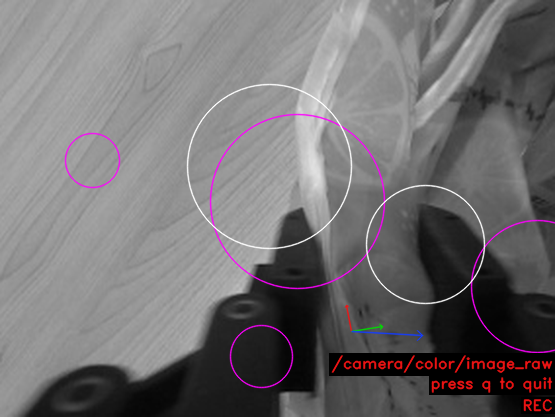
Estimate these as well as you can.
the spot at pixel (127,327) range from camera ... 21.7 centimeters.
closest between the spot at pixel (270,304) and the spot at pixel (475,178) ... The spot at pixel (270,304).
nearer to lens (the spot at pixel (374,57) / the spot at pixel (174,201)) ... The spot at pixel (374,57).
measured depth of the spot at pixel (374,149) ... 9.6 centimeters.
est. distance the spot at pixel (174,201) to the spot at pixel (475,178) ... 14.3 centimeters.
